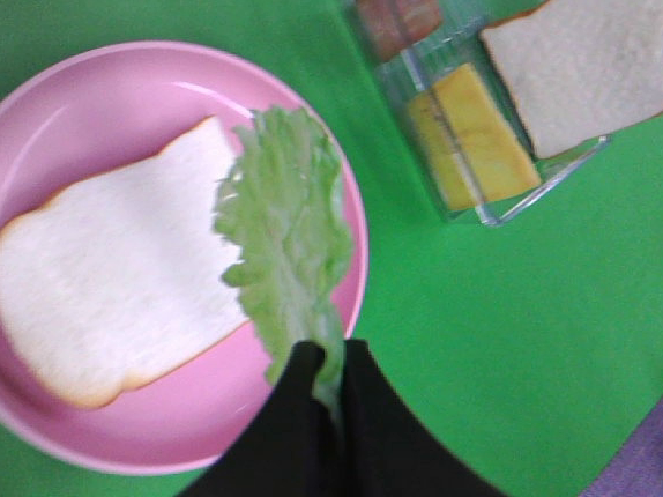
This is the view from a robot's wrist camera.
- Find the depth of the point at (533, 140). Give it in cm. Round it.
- 43 centimetres
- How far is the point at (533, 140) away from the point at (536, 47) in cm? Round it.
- 7 centimetres
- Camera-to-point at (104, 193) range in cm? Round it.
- 27 centimetres
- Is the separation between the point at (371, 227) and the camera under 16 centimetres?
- no
